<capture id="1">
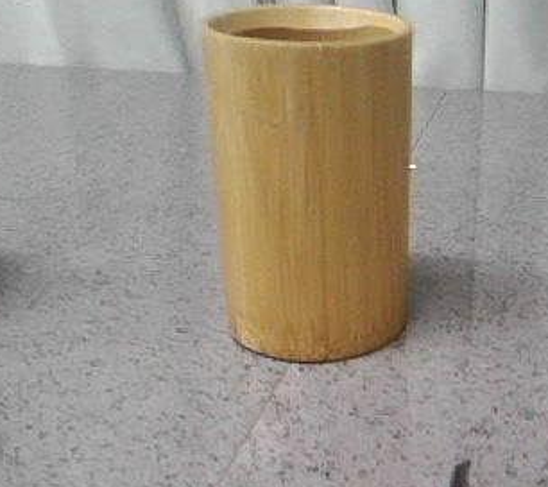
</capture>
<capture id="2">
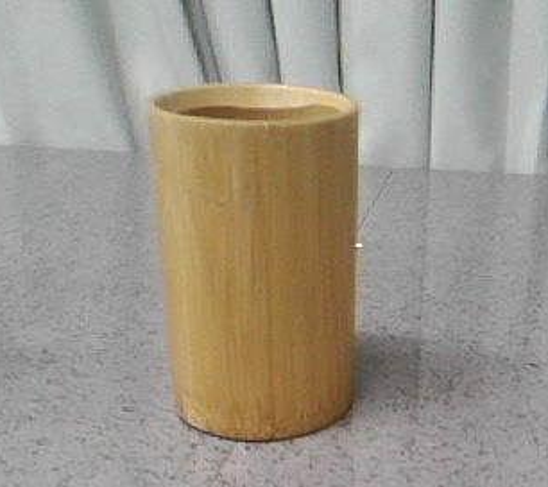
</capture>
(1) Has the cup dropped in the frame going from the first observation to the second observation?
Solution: yes
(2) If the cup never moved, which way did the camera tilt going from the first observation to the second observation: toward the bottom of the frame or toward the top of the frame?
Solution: toward the top of the frame
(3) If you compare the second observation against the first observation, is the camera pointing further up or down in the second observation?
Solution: up
